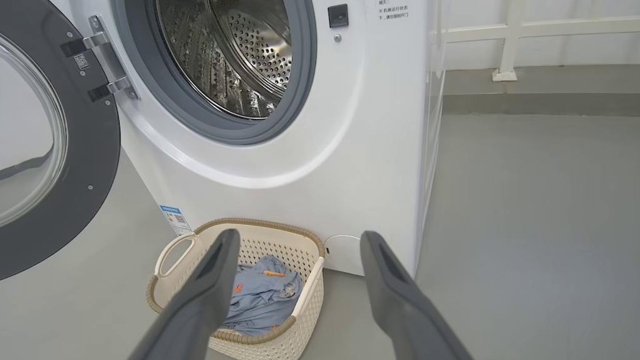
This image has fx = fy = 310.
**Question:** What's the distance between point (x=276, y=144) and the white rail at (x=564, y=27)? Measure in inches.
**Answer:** The Euclidean distance from point (x=276, y=144) to the white rail at (x=564, y=27) measures 37.8 inches.

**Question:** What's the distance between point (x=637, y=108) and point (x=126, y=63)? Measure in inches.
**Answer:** The Euclidean distance from point (x=637, y=108) to point (x=126, y=63) measures 48.4 inches.

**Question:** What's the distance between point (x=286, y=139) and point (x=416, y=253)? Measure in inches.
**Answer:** The Euclidean distance from point (x=286, y=139) to point (x=416, y=253) measures 10.4 inches.

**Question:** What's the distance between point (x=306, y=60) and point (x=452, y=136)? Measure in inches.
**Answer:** The Euclidean distance from point (x=306, y=60) to point (x=452, y=136) measures 27.8 inches.

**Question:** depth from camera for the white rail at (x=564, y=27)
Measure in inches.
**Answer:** From where the picture was taken, the white rail at (x=564, y=27) is about 36.4 inches away.

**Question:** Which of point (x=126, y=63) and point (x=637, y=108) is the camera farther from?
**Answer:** Comparing point (x=637, y=108) and point (x=126, y=63), the more distant object is point (x=637, y=108).

